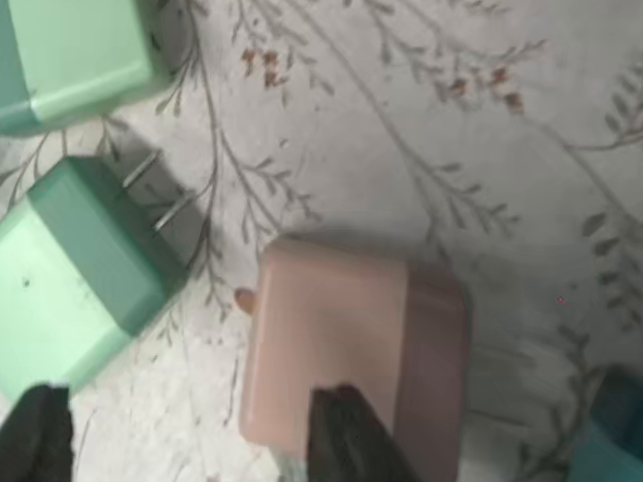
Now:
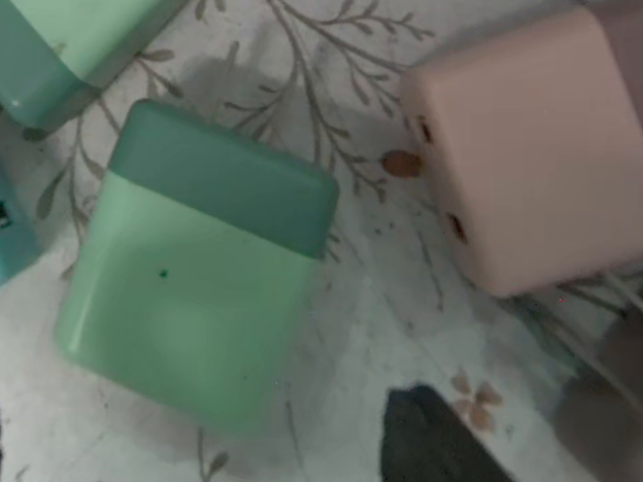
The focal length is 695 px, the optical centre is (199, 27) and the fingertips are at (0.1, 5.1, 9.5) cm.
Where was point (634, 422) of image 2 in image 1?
out of view
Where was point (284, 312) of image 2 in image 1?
[89, 359]
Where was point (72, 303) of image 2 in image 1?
out of view
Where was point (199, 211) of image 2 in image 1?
[67, 257]
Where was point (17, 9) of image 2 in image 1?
[18, 51]
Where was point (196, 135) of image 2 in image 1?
[88, 204]
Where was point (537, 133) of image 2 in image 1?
[322, 341]
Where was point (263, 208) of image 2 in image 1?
[107, 281]
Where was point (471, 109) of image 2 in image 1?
[285, 296]
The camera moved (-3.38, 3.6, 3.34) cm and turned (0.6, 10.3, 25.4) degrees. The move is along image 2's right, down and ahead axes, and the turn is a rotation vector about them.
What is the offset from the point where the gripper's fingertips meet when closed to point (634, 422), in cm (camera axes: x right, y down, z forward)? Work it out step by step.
Same point in image 1: out of view, so can't triangulate
Estimated depth ≈ 11.7 cm
Right of the camera ≈ 7.4 cm
Down from the camera ≈ 6.2 cm
Offset = (right, down, depth) − fingertips = (7.4, 6.2, 11.7) − (0.1, 5.1, 9.5) = (7.3, 1.1, 2.2) cm
Between the fingers? no
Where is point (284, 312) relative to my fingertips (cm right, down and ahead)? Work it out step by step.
Same point in image 1: (89, 359)
Lens distortion: small, but non-square pixels can throw off triangulation
Estimated depth ≈ 12.0 cm
Right of the camera ≈ 1.5 cm
Down from the camera ≈ 4.6 cm
Offset = (right, down, depth) − fingertips = (1.5, 4.6, 12.0) − (0.1, 5.1, 9.5) = (1.4, -0.5, 2.5) cm
Between the fingers? no
